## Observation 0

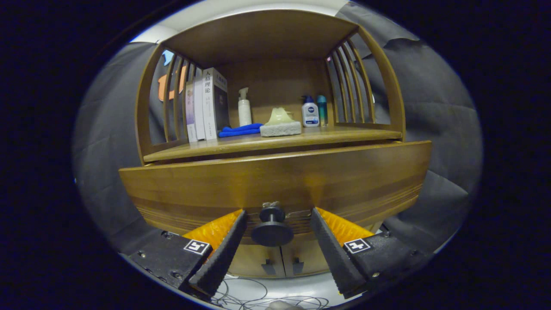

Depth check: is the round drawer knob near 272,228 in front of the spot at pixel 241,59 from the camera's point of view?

yes

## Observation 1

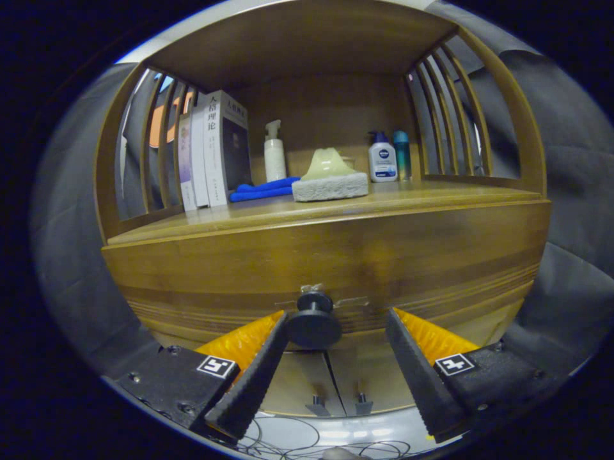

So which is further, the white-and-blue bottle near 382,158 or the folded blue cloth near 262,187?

the white-and-blue bottle

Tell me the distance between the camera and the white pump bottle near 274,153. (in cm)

41.7 centimeters

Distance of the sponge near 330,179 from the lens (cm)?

17.2 centimeters

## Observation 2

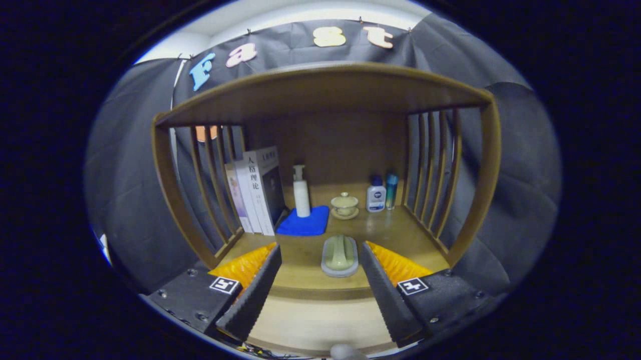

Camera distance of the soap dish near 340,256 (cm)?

27.2 centimeters

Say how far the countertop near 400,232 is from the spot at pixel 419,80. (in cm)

40.2 centimeters

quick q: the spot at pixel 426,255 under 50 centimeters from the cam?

yes

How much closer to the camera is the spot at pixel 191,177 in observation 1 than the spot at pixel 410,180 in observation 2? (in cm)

13.7 centimeters

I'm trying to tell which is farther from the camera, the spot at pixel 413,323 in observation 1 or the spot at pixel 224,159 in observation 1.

the spot at pixel 224,159 in observation 1

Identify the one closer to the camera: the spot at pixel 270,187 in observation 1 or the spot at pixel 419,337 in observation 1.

the spot at pixel 419,337 in observation 1

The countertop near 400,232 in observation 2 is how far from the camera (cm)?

38.1 centimeters

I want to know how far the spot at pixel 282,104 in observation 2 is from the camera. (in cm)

28.2 centimeters

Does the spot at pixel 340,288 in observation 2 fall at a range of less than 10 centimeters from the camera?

no

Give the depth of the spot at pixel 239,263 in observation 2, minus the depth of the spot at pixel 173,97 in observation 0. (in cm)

-17.6 centimeters

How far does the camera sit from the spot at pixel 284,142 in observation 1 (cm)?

45.0 centimeters

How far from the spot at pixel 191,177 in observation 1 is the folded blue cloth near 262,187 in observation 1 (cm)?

15.0 centimeters

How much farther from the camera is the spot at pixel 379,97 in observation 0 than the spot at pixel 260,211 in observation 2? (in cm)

23.2 centimeters

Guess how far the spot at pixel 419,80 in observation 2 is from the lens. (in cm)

14.8 centimeters

